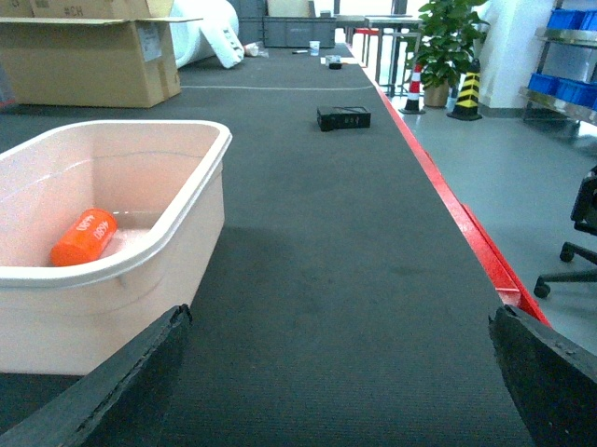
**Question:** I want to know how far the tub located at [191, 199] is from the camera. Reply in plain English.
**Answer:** Looks like 329 mm.

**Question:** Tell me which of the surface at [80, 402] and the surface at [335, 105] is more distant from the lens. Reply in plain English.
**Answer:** My answer is the surface at [335, 105].

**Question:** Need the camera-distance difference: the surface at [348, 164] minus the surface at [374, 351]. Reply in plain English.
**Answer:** About 428 mm further away.

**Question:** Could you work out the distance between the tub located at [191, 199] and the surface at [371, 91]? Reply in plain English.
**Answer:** It comes to 1274 mm.

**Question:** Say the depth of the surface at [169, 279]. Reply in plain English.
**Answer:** Close to 324 mm.

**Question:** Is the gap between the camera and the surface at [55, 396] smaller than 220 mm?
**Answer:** nope

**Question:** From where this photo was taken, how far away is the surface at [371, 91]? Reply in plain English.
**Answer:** The surface at [371, 91] sits about 1437 mm away.

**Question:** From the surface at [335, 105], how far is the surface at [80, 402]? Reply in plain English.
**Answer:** The distance is about 1267 mm.

